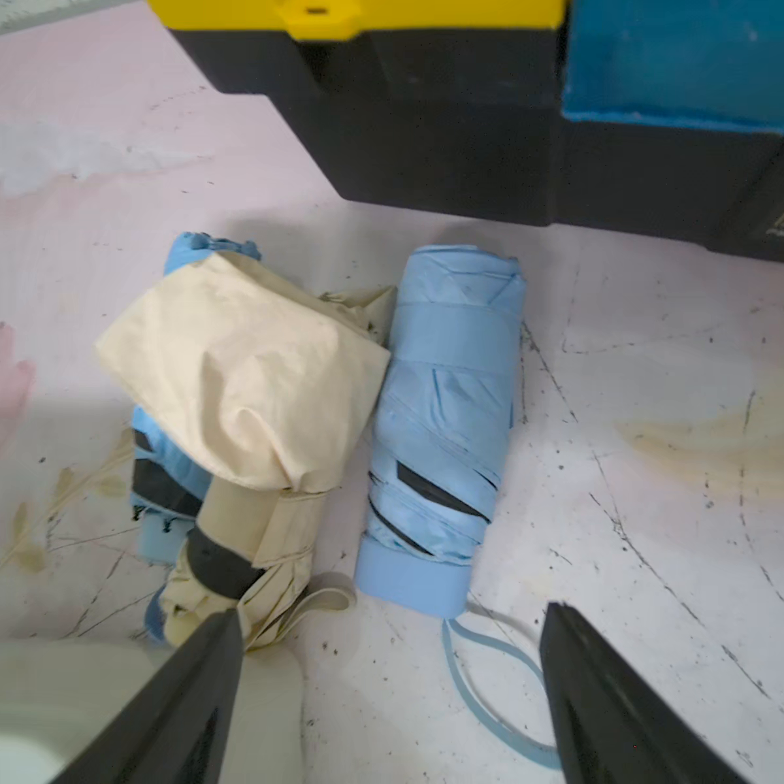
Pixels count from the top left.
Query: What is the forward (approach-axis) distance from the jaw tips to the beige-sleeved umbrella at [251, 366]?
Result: About 8.6 cm
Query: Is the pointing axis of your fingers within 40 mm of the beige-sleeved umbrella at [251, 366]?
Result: No
